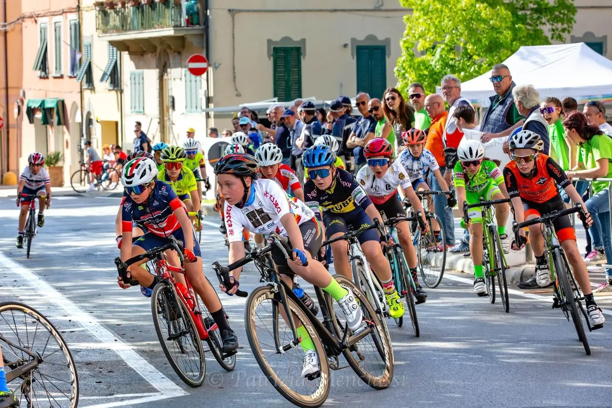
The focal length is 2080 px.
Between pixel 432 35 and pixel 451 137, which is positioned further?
pixel 432 35

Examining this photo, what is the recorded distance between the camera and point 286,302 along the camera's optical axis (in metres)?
12.7

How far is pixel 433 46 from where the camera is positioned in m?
65.2

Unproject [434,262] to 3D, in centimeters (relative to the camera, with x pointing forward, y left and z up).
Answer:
(2350, -145, -66)

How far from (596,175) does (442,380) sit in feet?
26.3

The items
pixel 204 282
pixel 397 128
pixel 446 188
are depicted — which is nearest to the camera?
pixel 204 282

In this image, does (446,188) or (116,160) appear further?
(116,160)

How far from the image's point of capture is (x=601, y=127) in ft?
80.9

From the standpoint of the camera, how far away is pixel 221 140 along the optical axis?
4812 centimetres

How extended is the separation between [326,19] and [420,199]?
45099 millimetres

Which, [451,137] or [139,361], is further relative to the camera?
[451,137]

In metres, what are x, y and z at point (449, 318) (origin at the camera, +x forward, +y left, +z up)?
(19.48, -1.34, -1.07)

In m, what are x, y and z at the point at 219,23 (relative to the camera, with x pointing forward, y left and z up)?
(68.75, 2.85, 5.98)

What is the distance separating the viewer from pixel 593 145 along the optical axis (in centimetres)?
2222

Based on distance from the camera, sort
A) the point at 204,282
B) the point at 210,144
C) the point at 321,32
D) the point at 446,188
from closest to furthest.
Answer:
the point at 204,282
the point at 446,188
the point at 210,144
the point at 321,32

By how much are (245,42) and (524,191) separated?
51.3 metres

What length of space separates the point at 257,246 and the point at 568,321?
8.43 m

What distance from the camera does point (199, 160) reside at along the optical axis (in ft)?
115

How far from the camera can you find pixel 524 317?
19.2m

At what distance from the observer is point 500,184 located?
2259 cm

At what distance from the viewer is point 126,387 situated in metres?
14.4

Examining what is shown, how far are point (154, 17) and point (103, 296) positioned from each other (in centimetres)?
5123

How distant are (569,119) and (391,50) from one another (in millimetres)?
47940
